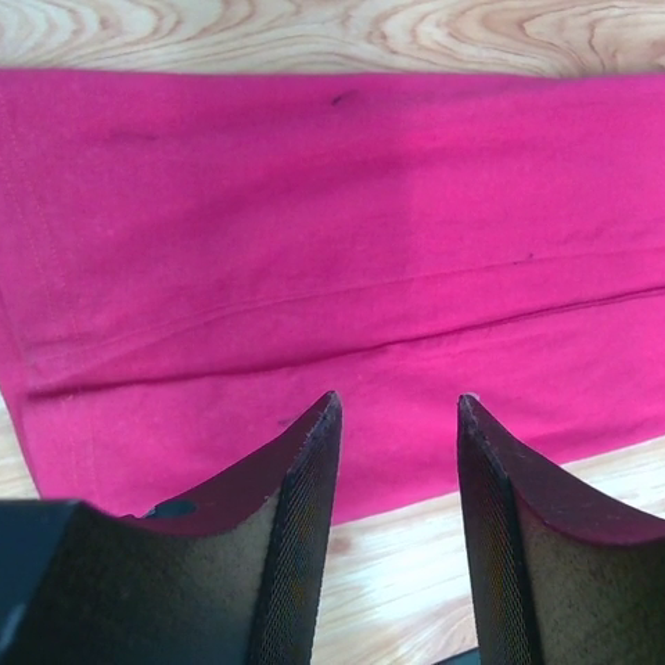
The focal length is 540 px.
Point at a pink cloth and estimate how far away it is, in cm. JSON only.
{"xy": [193, 255], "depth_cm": 23.1}
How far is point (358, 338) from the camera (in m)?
0.270
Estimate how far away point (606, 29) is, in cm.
27.1
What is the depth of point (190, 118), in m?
0.217
